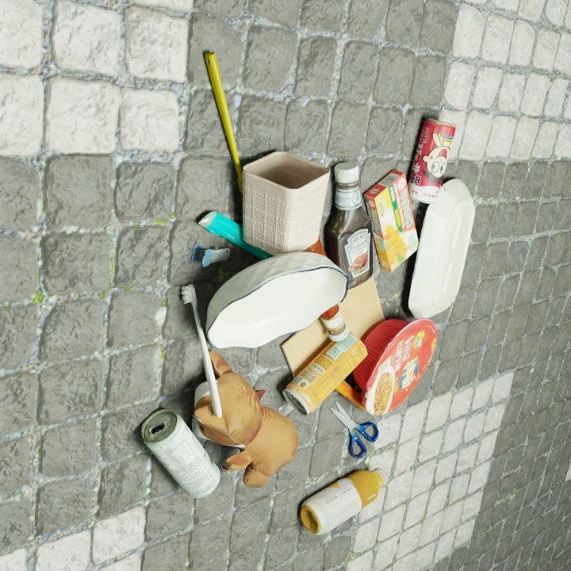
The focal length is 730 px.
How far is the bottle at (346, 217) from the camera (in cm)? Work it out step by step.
Edge pixels: (343, 161), (350, 288)
Actual size ~ 19.5 cm
Apparent size = sqrt((350 - 343)**2 + (288 - 161)**2) = 127 px
Depth = focal length * actual size / apparent size = 730 * 19.5 / 127 = 112.1 cm
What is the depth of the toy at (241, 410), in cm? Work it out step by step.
Edge pixels: (210, 352), (298, 444)
Actual size ~ 18.3 cm
Apparent size = sqrt((298 - 210)**2 + (444 - 352)**2) = 127 px
Depth = focal length * actual size / apparent size = 730 * 18.3 / 127 = 105.2 cm
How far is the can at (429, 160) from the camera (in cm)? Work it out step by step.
Edge pixels: (440, 121), (418, 202)
Actual size ~ 13.7 cm
Apparent size = sqrt((440 - 418)**2 + (202 - 121)**2) = 84 px
Depth = focal length * actual size / apparent size = 730 * 13.7 / 84 = 119.1 cm
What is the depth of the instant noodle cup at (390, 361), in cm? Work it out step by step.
Edge pixels: (416, 319), (376, 415)
Actual size ~ 18.3 cm
Apparent size = sqrt((416 - 376)**2 + (415 - 319)**2) = 104 px
Depth = focal length * actual size / apparent size = 730 * 18.3 / 104 = 128.5 cm
